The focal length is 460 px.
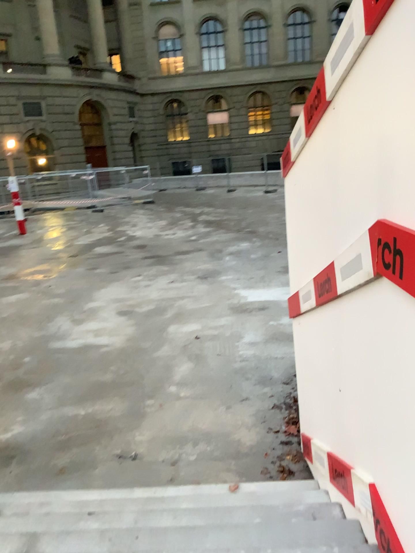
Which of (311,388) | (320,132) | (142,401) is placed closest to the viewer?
(320,132)

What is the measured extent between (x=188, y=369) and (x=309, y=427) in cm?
198

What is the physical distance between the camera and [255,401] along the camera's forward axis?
401 cm

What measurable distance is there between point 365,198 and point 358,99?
0.30 m

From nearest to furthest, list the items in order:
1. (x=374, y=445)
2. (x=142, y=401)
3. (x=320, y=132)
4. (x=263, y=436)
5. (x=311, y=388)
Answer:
(x=374, y=445)
(x=320, y=132)
(x=311, y=388)
(x=263, y=436)
(x=142, y=401)

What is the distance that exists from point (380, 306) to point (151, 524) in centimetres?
145

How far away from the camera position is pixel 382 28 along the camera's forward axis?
1.18 m

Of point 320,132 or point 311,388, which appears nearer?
point 320,132

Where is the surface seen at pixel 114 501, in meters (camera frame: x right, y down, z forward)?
(-0.47, 1.18, 2.34)

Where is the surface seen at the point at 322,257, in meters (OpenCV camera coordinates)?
(0.61, -0.07, 2.41)

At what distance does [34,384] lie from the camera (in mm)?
4527

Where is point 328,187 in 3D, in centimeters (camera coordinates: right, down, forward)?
(50, -34, 187)

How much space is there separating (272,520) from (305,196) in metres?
1.56

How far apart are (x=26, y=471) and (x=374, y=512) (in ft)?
8.99

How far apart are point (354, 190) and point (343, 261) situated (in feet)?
1.07

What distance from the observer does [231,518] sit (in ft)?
6.83

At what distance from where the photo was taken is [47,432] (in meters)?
3.81

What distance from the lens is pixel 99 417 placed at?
3.97m

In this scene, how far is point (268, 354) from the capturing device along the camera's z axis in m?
4.88

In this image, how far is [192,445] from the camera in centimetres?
347

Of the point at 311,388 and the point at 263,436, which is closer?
the point at 311,388

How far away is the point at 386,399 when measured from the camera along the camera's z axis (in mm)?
1351

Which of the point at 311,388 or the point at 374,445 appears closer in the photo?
the point at 374,445
